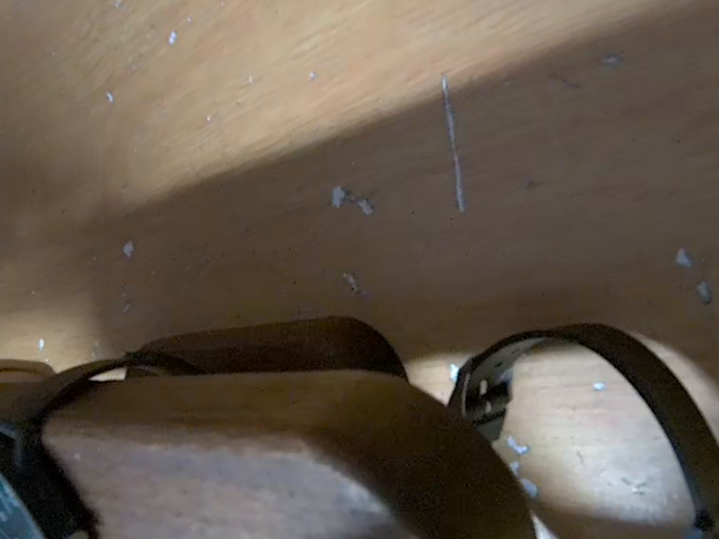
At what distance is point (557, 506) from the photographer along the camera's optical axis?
155 millimetres

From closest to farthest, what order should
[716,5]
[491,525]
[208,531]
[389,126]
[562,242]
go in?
[491,525]
[208,531]
[716,5]
[562,242]
[389,126]

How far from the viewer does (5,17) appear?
0.309 metres

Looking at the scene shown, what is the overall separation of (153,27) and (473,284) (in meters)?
0.153

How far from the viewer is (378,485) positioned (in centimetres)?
8.0

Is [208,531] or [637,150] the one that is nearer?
[208,531]

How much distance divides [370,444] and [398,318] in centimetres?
9.8

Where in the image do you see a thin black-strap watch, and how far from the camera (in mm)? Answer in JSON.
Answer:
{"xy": [706, 471], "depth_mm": 115}

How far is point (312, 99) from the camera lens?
0.630ft

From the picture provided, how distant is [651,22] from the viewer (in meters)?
0.133

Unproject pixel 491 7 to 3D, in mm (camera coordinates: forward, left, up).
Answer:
(154, -31, 57)

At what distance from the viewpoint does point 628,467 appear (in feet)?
0.470

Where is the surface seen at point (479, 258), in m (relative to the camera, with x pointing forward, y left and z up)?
(0.162, -0.031, 0.002)

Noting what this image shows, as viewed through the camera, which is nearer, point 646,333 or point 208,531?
point 208,531

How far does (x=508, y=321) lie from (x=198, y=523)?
88 mm

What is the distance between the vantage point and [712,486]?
11.4cm

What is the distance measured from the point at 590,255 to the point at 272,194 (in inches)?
4.07

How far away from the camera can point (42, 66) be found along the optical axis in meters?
0.292
